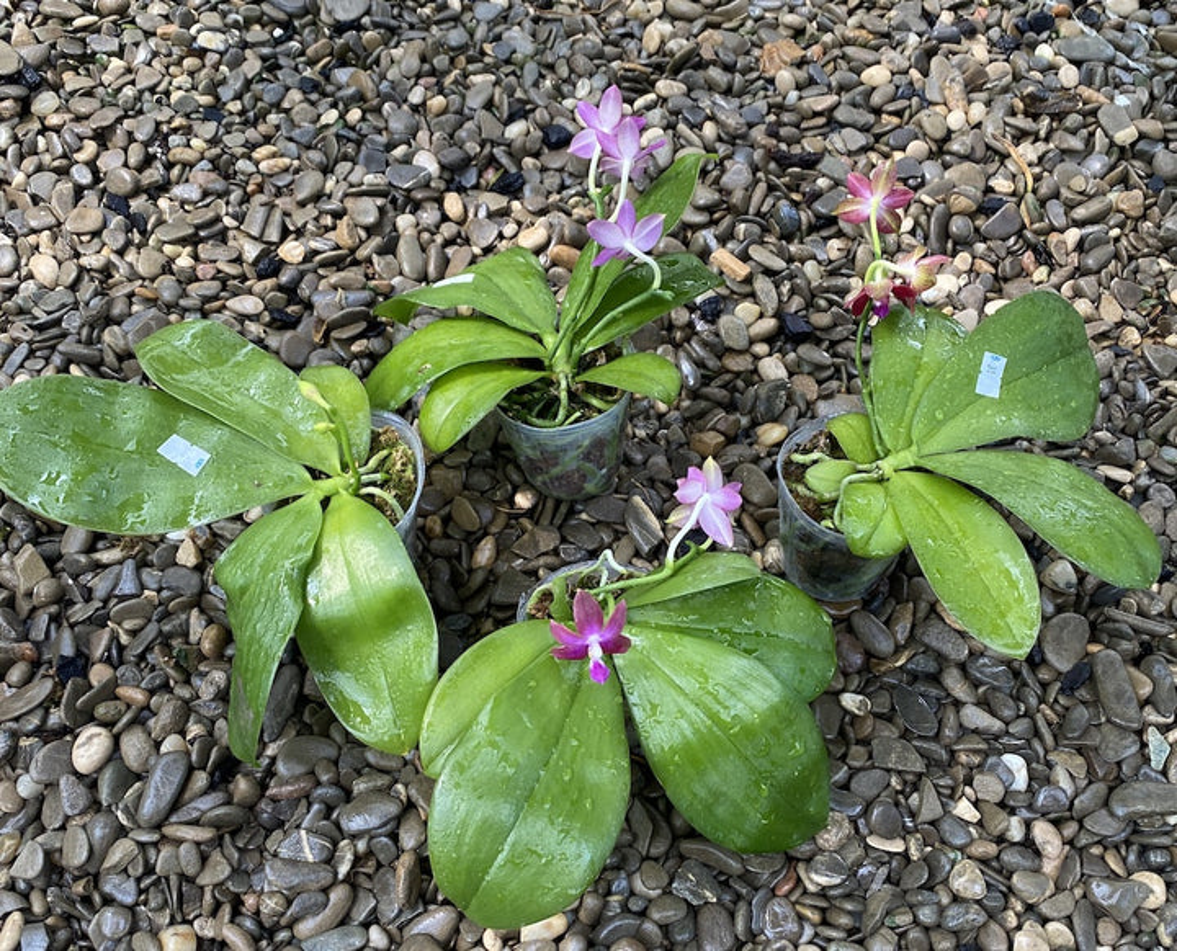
Question: From the camera's point of view, is the orchid plant located at 945,433 more than 100 cm away? Yes or no?
Answer: no

Question: From the camera's point of view, is the grey pebble located at 1115,690 more than 45 cm away? Yes or no?
Answer: yes

Question: From the camera's point of view, is the plant pot rim located at 568,425 more than 40 cm away? Yes or no?
Answer: yes

Question: From the camera's point of view, is point 239,386 more than 62 cm away? Yes or no?
Answer: yes

